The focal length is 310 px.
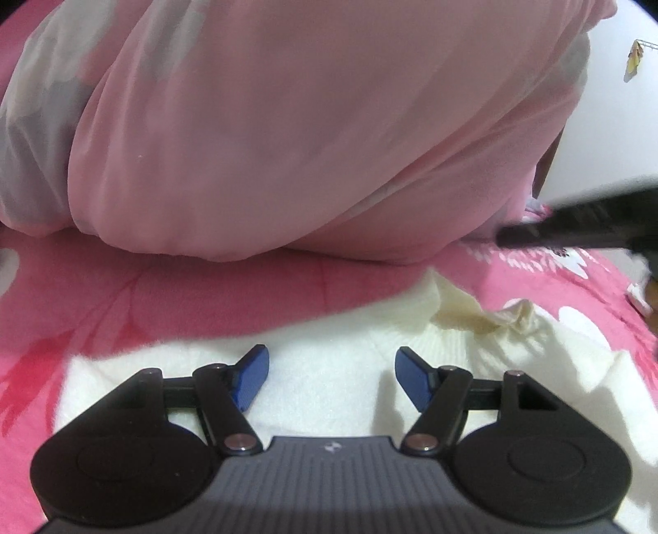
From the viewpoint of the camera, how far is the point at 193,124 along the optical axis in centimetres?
10.0

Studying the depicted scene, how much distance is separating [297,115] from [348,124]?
2.3cm

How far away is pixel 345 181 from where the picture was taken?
5.72 inches

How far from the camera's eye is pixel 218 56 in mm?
81

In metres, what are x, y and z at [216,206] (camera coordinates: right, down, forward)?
(-0.054, -0.037, 0.137)

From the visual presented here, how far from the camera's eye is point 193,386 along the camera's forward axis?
86 mm

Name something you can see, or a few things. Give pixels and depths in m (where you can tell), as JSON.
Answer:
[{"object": "quilt", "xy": [287, 123], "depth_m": 0.110}, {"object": "sweater", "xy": [547, 349]}]

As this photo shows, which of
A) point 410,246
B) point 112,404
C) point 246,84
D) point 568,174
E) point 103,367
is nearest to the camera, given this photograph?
point 112,404

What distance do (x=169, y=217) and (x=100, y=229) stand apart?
4.9 cm

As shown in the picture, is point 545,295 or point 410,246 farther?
point 545,295

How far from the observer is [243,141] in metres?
0.113

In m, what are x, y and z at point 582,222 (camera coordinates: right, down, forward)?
(0.117, -0.028, 0.106)

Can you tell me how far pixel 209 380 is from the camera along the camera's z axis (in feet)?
0.293

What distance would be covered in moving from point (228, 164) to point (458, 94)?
0.350ft

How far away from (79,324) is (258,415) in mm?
120

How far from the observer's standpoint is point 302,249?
0.236 m

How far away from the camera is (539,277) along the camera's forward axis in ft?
1.011

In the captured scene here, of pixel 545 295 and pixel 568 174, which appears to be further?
pixel 568 174
